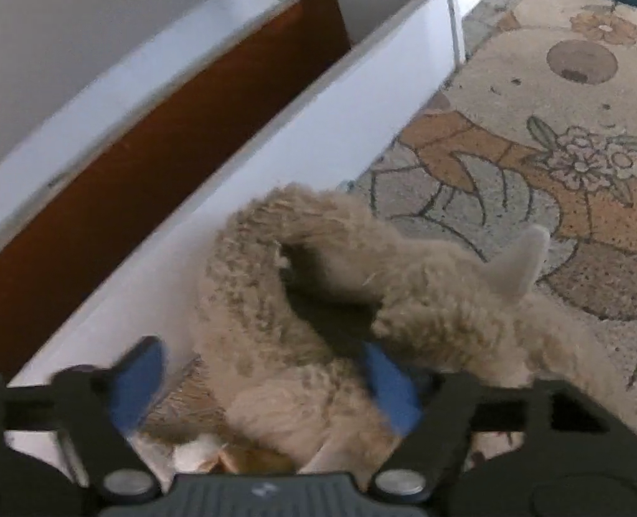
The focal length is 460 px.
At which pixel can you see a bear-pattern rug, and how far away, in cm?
(585,116), 30.8 cm

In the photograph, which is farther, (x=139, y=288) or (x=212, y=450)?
(x=139, y=288)

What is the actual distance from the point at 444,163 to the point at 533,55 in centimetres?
17.3

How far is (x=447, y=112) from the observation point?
1.139 ft

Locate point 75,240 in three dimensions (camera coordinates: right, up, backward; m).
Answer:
(-0.173, 0.012, -0.300)

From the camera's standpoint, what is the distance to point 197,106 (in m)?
0.340

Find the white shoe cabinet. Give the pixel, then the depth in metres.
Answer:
(386, 59), 0.299 metres

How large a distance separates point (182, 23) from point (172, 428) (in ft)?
0.967

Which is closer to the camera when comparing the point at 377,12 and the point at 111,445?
the point at 111,445

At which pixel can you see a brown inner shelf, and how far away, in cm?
(137, 178), 32.3 cm

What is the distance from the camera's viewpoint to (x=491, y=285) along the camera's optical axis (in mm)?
153

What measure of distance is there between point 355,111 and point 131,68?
169mm

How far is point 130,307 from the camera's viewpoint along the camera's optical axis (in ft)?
0.706

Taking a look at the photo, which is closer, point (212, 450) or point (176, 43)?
point (212, 450)

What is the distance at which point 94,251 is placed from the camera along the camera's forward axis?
31.5 centimetres

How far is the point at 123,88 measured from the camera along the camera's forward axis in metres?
0.307

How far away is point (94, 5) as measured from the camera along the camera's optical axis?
6.53 inches

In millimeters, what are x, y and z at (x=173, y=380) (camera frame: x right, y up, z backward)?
(-84, -72, -257)

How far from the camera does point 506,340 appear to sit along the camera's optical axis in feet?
0.455

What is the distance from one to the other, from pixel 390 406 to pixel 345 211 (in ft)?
0.346
